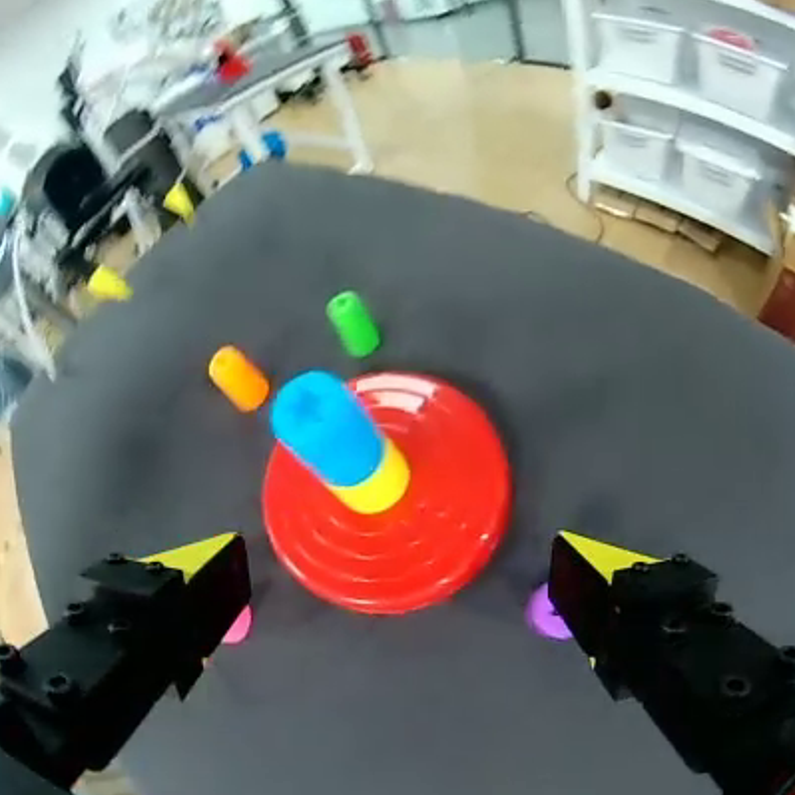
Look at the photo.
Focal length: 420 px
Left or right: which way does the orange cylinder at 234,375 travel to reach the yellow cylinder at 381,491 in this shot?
Right
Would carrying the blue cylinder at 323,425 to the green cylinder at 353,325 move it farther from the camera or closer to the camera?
Farther
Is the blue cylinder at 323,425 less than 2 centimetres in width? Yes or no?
No
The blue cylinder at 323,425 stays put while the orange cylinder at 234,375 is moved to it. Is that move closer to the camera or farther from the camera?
Closer
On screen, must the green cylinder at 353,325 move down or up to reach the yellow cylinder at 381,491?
Down
